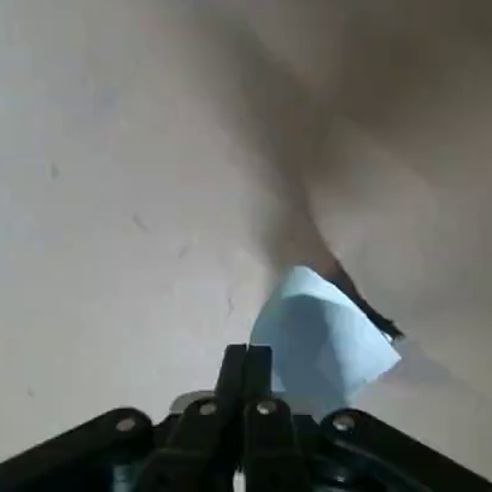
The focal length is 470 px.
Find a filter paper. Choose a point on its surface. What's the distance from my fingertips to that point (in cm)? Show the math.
Where the fingertips would meet: at (251, 368), depth ≈ 15.6 cm
Filter paper: at (318, 344), depth ≈ 17.5 cm
Ahead = object depth − fingertip depth = 17.5 − 15.6 = 1.9 cm
Right of the fingertips ≈ 2.4 cm
Down from the fingertips ≈ -0.2 cm
Distance = √(ahead² + right² + down²) = √(1.9² + 2.4² + (-0.2)²) = 3.1 cm
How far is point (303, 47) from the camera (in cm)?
14.1
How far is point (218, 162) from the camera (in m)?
0.16
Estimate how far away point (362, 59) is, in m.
0.14
